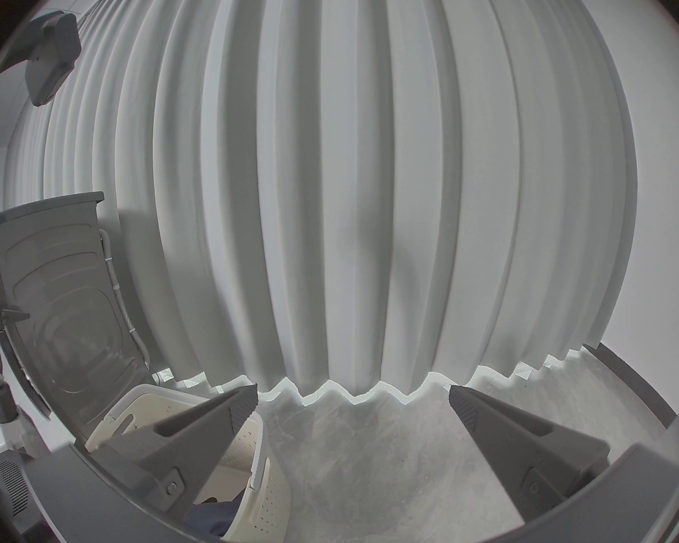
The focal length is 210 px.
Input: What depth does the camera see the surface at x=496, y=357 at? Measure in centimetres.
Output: About 68.4 centimetres
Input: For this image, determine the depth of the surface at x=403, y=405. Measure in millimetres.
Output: About 659 millimetres
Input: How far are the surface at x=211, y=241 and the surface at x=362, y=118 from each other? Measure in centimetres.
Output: About 57.5 centimetres
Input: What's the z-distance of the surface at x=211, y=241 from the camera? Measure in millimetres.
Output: About 616 millimetres
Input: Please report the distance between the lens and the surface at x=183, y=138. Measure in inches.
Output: About 19.6 inches
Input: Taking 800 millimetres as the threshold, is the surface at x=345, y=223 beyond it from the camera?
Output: Nope
